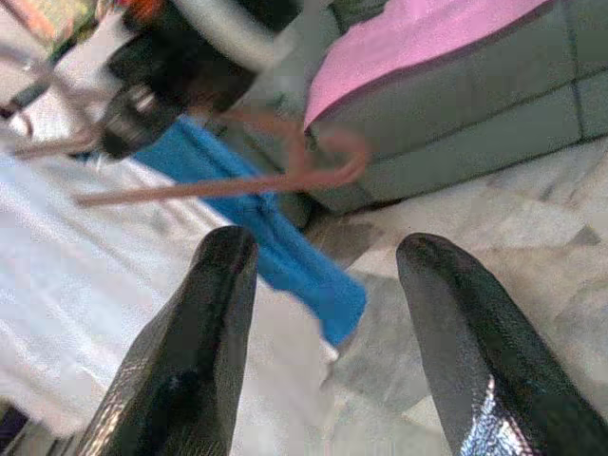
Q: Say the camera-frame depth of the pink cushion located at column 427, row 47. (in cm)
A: Approx. 81.9 cm.
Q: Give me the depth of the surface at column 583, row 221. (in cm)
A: Approx. 84.3 cm.
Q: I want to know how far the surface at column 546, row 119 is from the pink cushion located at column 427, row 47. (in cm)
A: Approx. 34.0 cm.
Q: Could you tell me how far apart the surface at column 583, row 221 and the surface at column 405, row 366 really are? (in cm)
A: Approx. 51.3 cm.
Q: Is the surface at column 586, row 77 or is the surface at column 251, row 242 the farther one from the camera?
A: The surface at column 586, row 77.
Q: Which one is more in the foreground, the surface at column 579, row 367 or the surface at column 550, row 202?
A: The surface at column 579, row 367.
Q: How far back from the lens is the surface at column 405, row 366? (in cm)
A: Approx. 85.1 cm.
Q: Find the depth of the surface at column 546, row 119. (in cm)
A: Approx. 89.1 cm.
